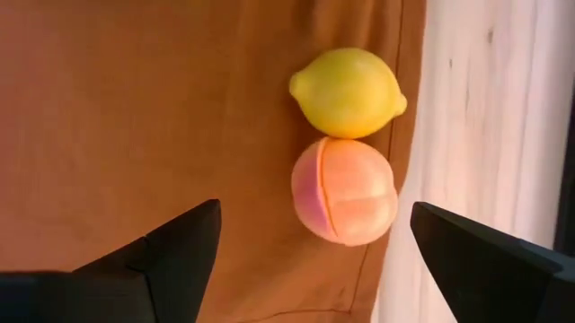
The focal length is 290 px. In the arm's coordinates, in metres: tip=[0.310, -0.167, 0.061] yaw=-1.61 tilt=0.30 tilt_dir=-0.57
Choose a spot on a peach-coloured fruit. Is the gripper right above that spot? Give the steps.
Peach-coloured fruit: pixel (344, 202)
Spot straight below the gripper: (295, 195)
Offset right in the image ≈ 0.021 m
Offset up in the image ≈ -0.001 m
Image right, in the arm's axes = (cos(yaw), sin(yaw)) = (cos(-1.61), sin(-1.61)) = (-0.039, -0.999)
Image up, in the arm's axes = (-sin(yaw), cos(yaw)) = (0.999, -0.039)
Move = offset right × image right + offset up × image up = 0.021 × (-0.039, -0.999) + (-0.001) × (0.999, -0.039) = (-0.002, -0.021) m
Goal = tip + move = (0.310, -0.167) + (-0.002, -0.021) = (0.308, -0.188) m
Distance to move = √((-0.002)² + (-0.021)²) = 0.021 m
Lined up (within 0.02 m)? 0.021 ≥ 0.02, so no
